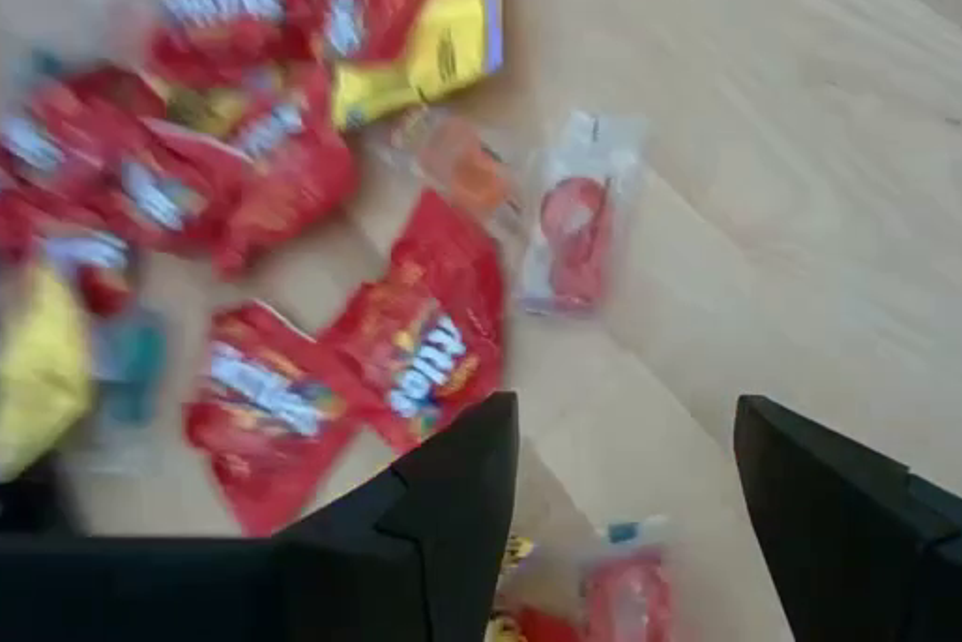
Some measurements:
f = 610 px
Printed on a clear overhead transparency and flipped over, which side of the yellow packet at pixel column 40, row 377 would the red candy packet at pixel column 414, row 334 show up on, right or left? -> Left.
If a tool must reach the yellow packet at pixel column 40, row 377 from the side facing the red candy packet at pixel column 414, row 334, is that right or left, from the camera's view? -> Right.
